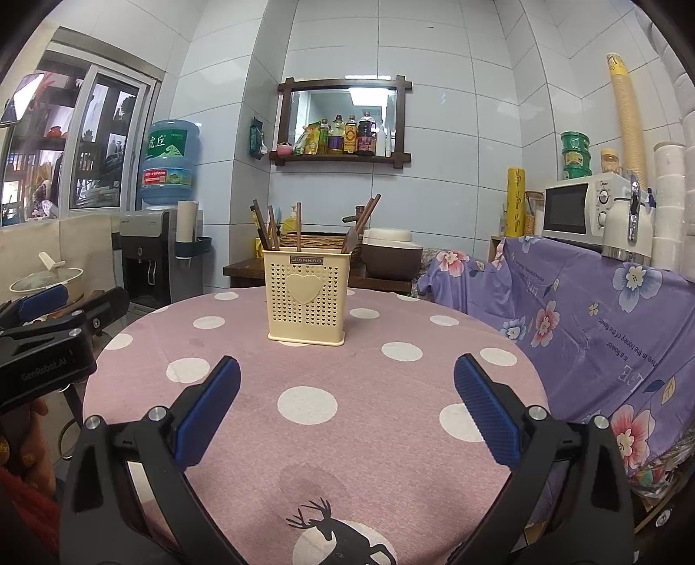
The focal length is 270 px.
Q1. Which is nearest the camera out of the purple floral cloth and the microwave?
Options: the purple floral cloth | the microwave
A1. the purple floral cloth

Q2. Set the gripper width for the cream utensil holder: how wide is it?
Options: 5.1 in | 2.3 in | 11.2 in | 1.1 in
A2. 5.1 in

Q3. How far is the cream utensil holder from where the picture was taken?
Options: 7.9 in | 33.7 in | 16.3 in
A3. 16.3 in

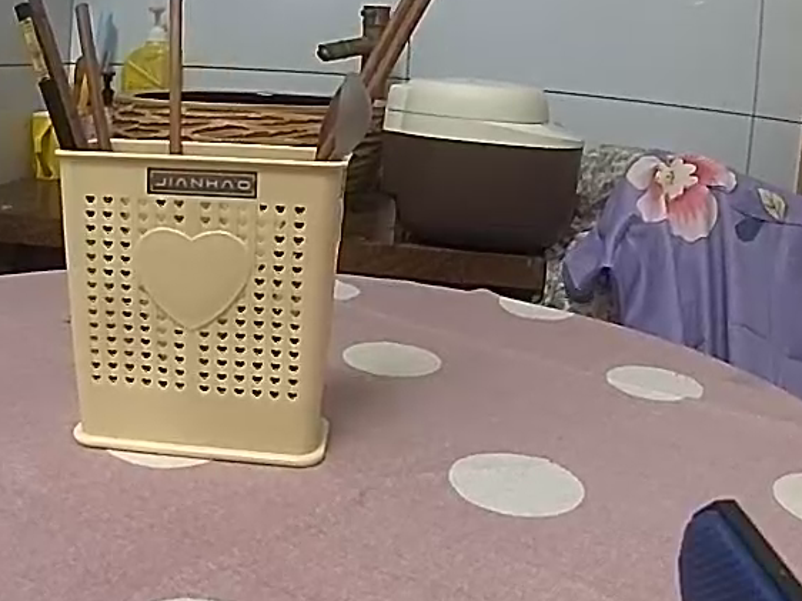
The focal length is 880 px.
Q4. How far is the cream utensil holder at pixel (199,257) from where the picture was taken?
Options: 28.6 in | 9.2 in | 16.2 in | 50.3 in
A4. 16.2 in

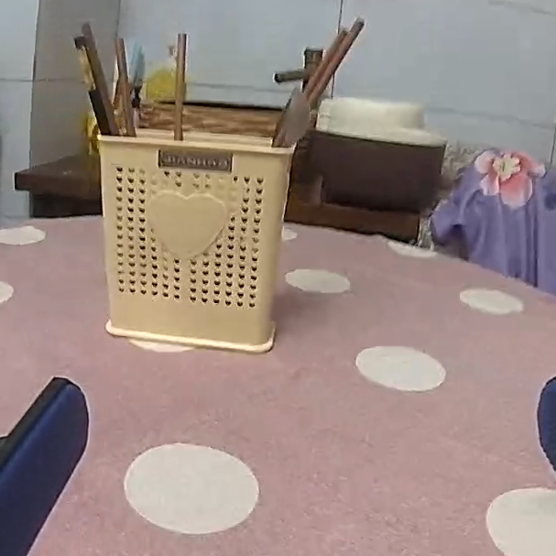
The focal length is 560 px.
Q5. How far is the cream utensil holder at pixel (193,212) from where the picture was taken?
Options: 135.3 in | 15.3 in | 31.7 in | 65.4 in
A5. 15.3 in

